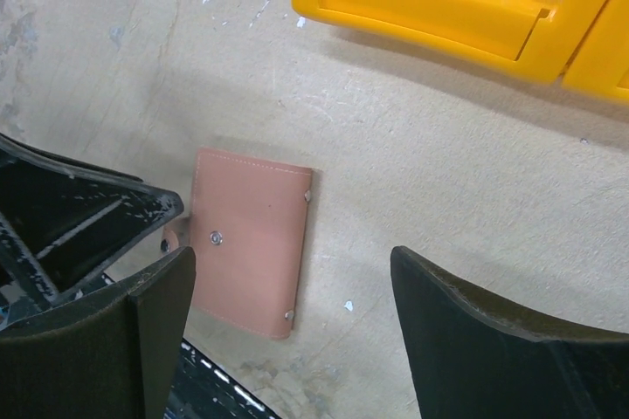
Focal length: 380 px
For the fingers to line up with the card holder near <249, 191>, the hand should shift 2.6 cm to the left.
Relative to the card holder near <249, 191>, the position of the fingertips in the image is lower.
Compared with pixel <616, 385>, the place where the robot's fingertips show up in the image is higher.
